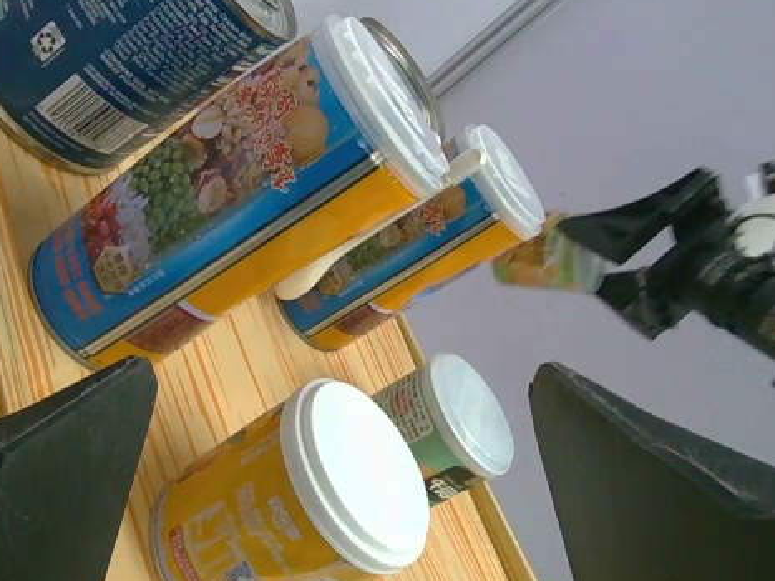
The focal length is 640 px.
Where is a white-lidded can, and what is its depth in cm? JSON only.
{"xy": [448, 414], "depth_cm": 29.7}
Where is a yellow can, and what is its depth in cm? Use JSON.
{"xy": [304, 510], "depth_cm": 18.0}
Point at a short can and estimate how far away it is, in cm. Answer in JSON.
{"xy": [153, 0], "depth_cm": 22.2}
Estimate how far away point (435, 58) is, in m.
0.933
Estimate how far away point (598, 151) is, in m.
0.869
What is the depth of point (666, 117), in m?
0.835
